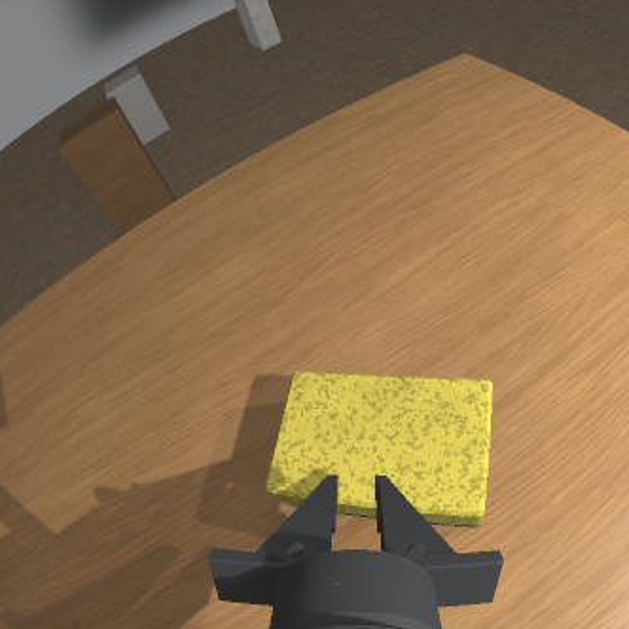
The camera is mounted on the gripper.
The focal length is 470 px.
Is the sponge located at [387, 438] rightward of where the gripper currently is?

Yep.

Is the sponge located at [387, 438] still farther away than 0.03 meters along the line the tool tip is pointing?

Yep.

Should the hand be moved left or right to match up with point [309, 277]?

Left.

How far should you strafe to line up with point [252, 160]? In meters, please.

0.110 meters left.

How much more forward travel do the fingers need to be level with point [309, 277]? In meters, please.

Approximately 0.183 meters.

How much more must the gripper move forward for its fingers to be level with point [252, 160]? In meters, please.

Approximately 0.325 meters.

